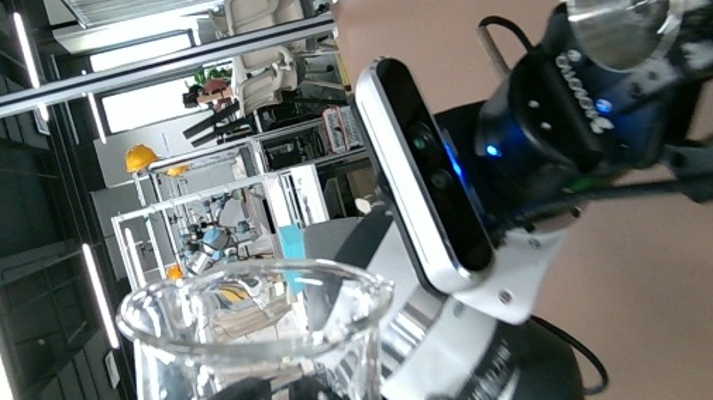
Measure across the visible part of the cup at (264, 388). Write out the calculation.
Physical size ≈ 4.4 cm
Edge pixels: (137, 388), (378, 388)
Size in pixels = 378 − 137 = 241 px
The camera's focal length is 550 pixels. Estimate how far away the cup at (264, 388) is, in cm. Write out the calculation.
Depth = focal length × physical size / size in pixels = 550 × 4.4 / 241 = 10.0 cm
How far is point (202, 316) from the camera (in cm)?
12.0
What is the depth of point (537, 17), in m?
0.605
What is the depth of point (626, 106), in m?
0.191
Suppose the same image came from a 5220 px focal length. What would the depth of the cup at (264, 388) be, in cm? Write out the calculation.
Depth = focal length × physical size / size in pixels = 5220 × 4.4 / 241 = 95.3 cm
